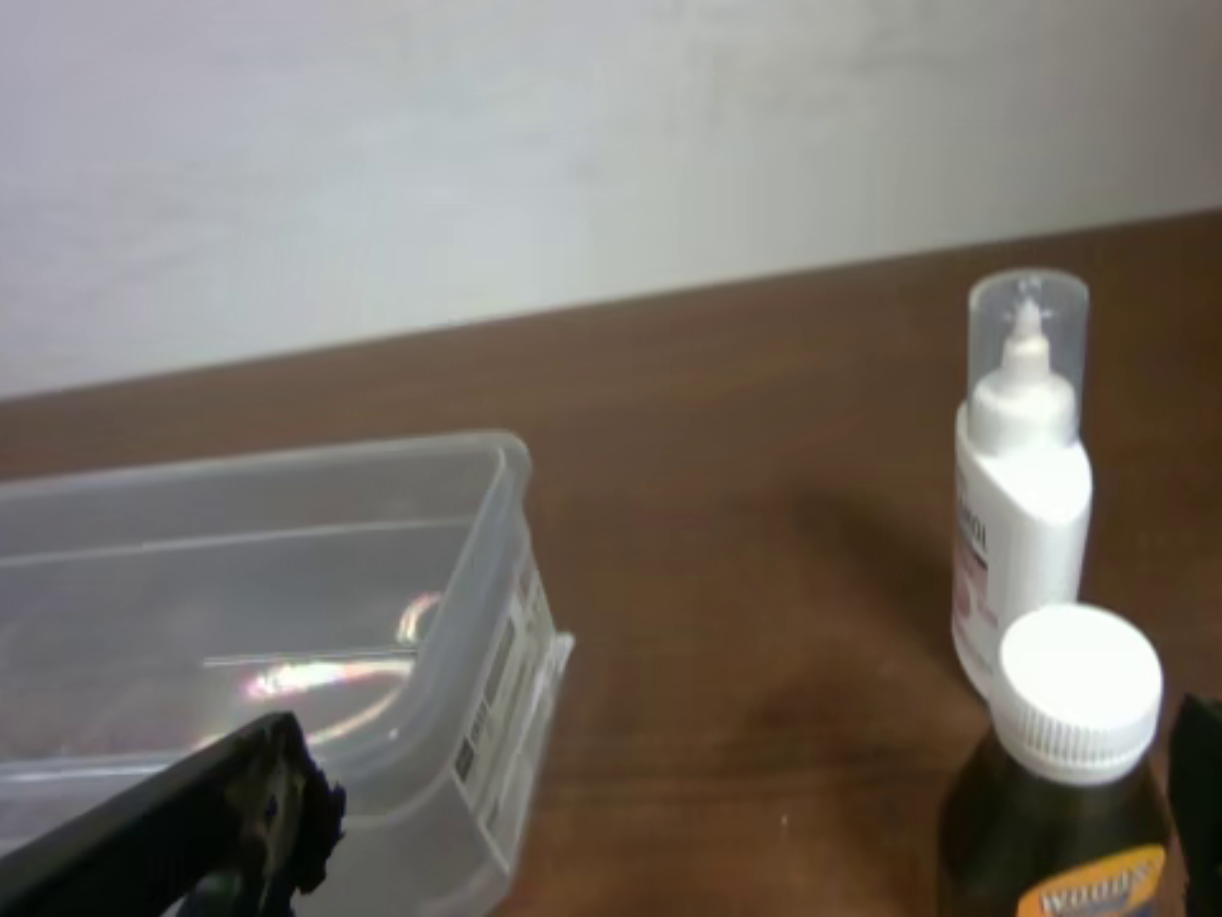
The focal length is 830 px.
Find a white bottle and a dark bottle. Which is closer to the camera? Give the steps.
White bottle: at (1022, 457), depth ~ 22.3 cm
Dark bottle: at (1055, 826), depth ~ 16.0 cm
Depths: 16.0 < 22.3
Closer: dark bottle
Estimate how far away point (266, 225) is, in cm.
59.5
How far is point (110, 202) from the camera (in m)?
0.59
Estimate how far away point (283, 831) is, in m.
0.08
